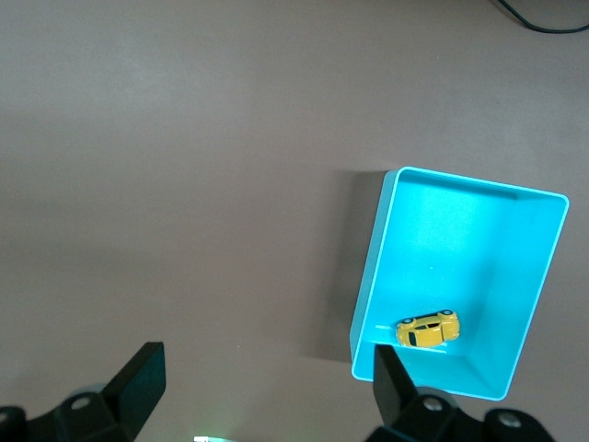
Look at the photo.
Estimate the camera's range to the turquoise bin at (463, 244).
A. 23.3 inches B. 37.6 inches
A.
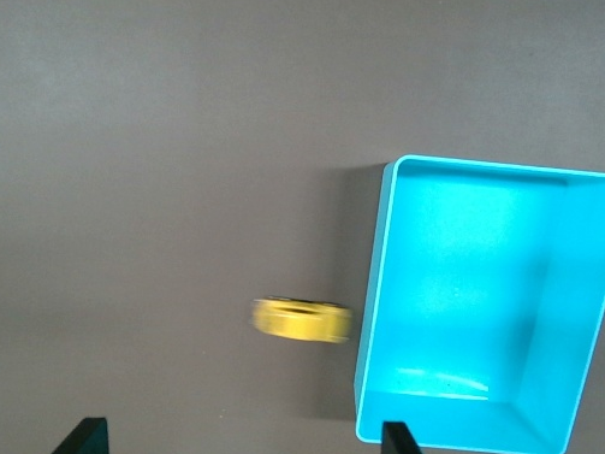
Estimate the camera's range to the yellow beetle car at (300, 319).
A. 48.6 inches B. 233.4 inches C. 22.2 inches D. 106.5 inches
C.
